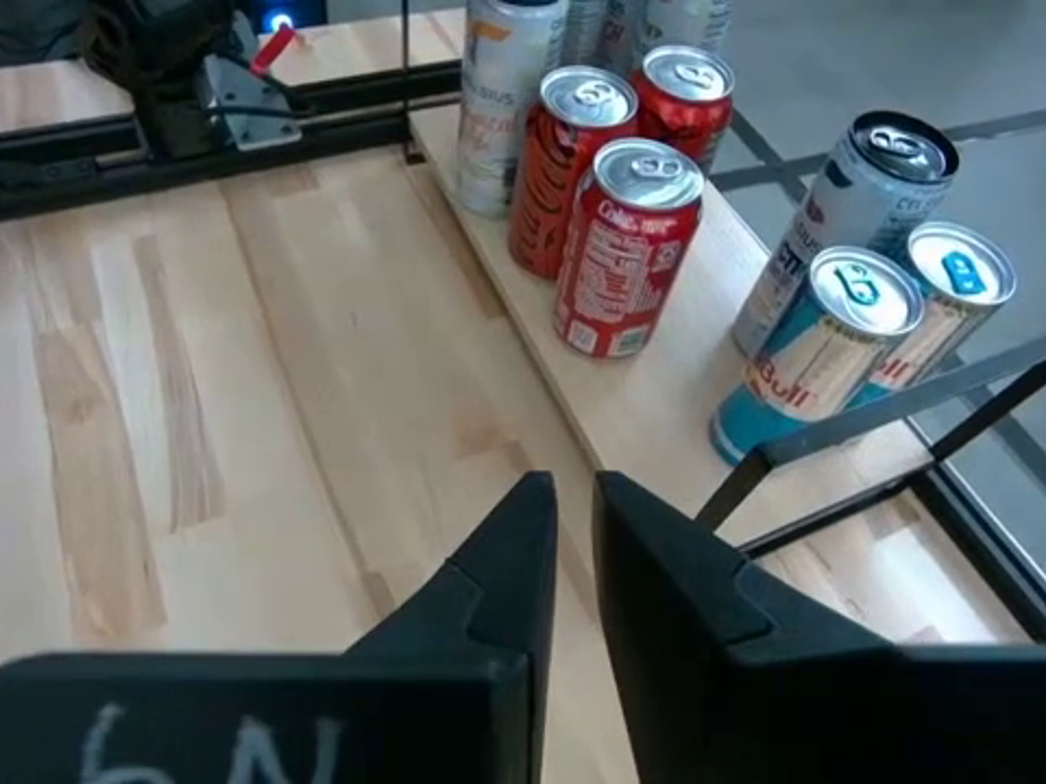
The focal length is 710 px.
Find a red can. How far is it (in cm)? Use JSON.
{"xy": [685, 79], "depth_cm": 40.7}
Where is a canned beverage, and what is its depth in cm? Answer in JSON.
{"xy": [637, 218], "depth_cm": 34.7}
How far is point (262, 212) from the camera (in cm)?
54.1
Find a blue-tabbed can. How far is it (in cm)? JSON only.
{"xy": [962, 268], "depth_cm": 32.8}
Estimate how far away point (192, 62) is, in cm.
49.7
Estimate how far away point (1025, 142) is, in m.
2.215
